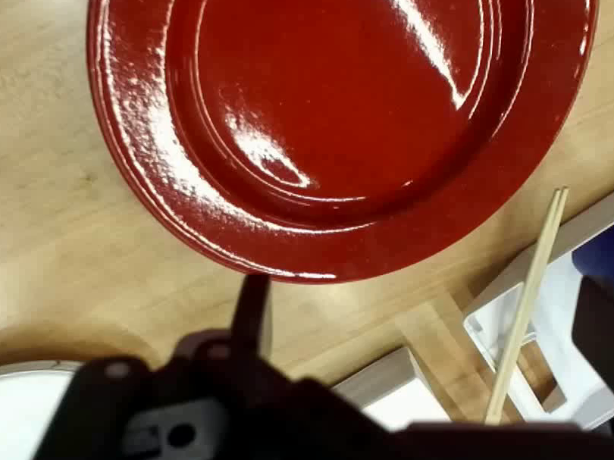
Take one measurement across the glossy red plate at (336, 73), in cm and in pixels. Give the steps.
True span ≈ 25.0 cm
Opposite edges: (98, 122), (563, 122)
Apparent span = 563 - 98 = 465 px
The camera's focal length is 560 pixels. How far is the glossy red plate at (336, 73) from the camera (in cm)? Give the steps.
Distance from the camera = focal length * true span / apparent span = 560 * 25.0 / 465 = 30.1 cm
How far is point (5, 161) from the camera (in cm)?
28.0
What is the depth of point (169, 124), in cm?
27.4
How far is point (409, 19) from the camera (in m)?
0.290
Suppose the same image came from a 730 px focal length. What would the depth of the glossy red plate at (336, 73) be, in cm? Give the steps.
Distance from the camera = focal length * true span / apparent span = 730 * 25.0 / 465 = 39.2 cm
